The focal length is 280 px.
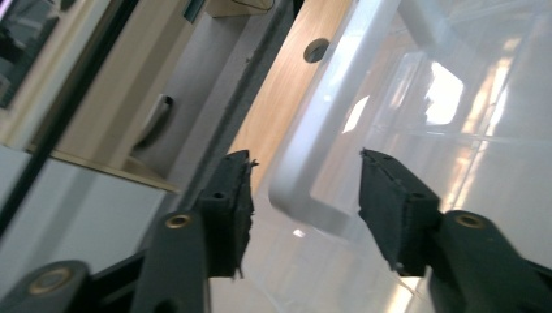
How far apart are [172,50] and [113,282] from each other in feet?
4.646

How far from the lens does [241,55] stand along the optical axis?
1599mm

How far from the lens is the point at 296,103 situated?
0.463 metres

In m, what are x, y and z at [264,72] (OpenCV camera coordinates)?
(-0.058, -0.426, 1.441)

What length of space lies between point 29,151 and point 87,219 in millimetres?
365

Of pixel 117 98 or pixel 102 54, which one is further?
pixel 117 98

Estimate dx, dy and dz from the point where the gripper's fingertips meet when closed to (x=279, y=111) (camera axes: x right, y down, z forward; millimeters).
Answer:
(-5, -83, 365)

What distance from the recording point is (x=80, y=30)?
102.7 cm

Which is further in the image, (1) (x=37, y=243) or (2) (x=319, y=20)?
(1) (x=37, y=243)

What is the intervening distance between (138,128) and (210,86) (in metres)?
0.523

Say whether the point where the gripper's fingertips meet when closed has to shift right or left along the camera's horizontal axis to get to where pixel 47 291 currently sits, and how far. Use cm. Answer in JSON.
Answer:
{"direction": "left", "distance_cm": 5.0}

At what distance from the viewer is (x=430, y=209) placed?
2.77 inches

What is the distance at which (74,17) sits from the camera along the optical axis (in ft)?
3.479

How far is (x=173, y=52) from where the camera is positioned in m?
1.314

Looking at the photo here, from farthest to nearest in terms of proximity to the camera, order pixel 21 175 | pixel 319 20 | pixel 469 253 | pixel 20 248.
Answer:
pixel 20 248 > pixel 21 175 > pixel 319 20 > pixel 469 253

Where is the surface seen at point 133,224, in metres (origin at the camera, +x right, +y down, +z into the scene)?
(-0.704, 0.339, 1.385)

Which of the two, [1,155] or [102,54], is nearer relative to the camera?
[102,54]

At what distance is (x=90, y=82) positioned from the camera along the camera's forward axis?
84.6 centimetres

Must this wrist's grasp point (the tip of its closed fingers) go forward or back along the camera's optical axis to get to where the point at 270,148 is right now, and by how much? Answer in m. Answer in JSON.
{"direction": "forward", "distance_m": 0.349}

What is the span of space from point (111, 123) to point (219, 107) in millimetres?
539

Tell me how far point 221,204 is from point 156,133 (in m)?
1.910

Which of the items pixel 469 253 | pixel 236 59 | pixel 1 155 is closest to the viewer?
pixel 469 253

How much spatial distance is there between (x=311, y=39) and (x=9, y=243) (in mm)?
1324

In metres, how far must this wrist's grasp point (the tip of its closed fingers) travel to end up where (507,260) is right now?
0.070

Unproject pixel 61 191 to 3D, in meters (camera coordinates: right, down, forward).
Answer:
(-0.869, 0.142, 1.135)

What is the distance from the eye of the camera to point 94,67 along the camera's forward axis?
0.841 m

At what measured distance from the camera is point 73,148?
114.4 centimetres
